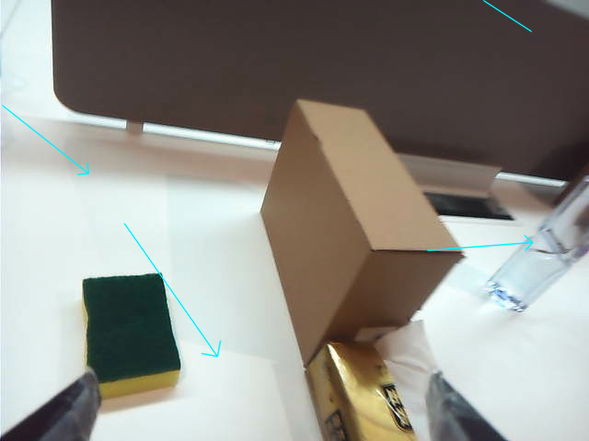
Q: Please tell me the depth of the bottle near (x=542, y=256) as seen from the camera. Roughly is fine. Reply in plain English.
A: Its depth is about 55cm.
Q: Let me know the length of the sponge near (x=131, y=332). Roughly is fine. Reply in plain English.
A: Maybe 11cm.
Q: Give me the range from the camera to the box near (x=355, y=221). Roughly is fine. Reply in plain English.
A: Approximately 34cm.
